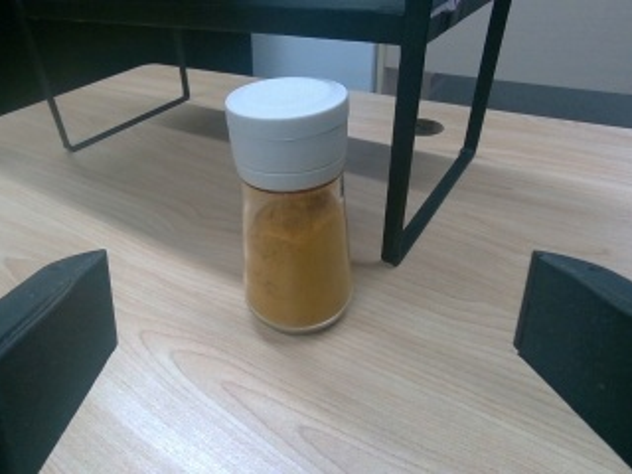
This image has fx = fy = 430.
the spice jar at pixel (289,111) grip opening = 5.6 centimeters
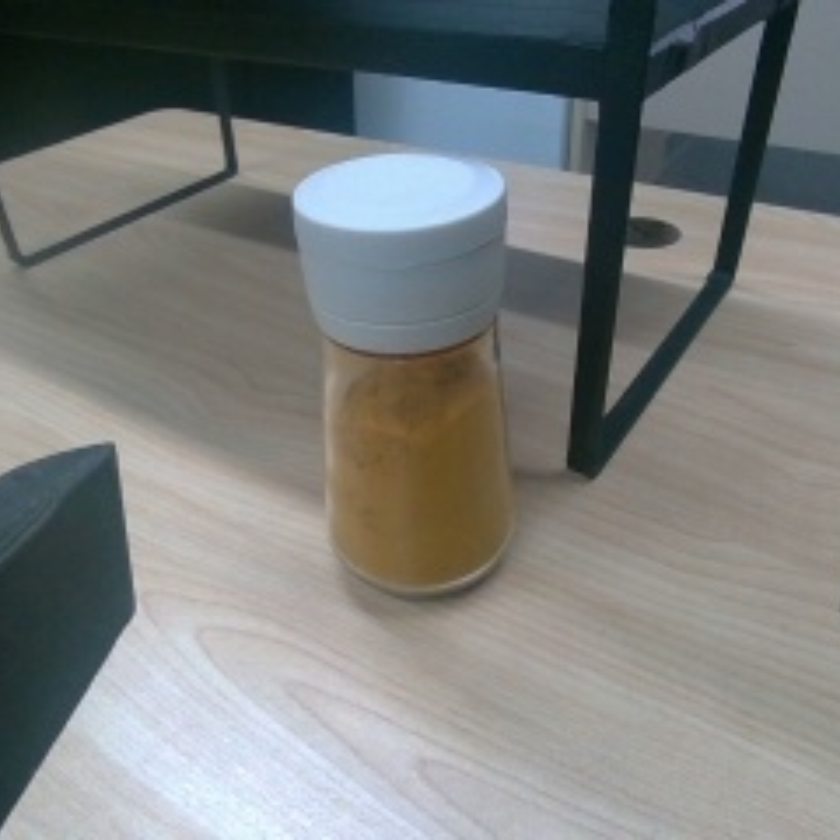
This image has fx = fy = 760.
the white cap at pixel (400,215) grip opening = 5.7 centimeters
